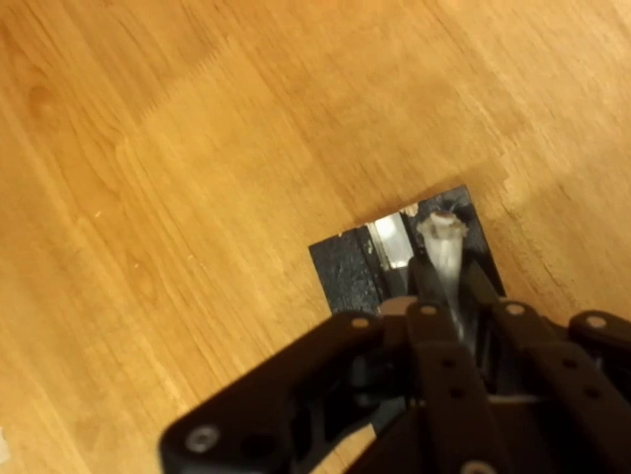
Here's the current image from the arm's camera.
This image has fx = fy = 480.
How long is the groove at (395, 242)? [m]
0.021 m
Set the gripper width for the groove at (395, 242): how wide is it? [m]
0.015 m
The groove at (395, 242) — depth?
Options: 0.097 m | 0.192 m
0.192 m
